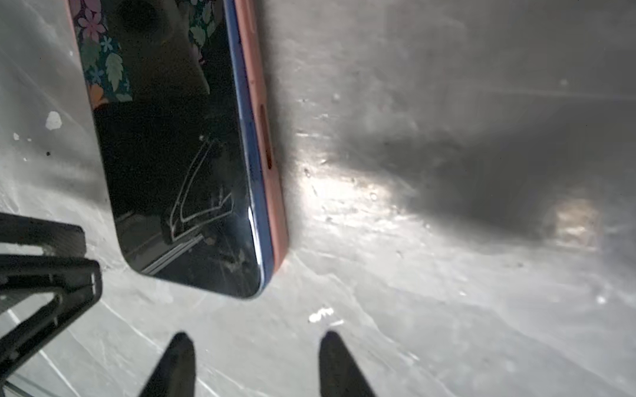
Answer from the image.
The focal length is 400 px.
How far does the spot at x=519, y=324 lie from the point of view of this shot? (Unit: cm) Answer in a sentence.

That's 13.6 cm.

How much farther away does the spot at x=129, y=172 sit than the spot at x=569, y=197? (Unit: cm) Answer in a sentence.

Depth difference is 2.5 cm.

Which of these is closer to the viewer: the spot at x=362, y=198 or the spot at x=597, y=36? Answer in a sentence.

The spot at x=597, y=36 is closest.

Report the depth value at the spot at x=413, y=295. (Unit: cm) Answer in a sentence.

The spot at x=413, y=295 sits about 14.4 cm away.

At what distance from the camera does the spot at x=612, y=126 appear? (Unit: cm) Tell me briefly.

10.5 cm from the camera.

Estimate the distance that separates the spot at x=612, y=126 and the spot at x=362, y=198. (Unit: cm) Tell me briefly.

About 6.4 cm, straight-line.

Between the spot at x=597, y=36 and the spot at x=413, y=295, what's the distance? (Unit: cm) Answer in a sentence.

It comes to 8.5 cm.

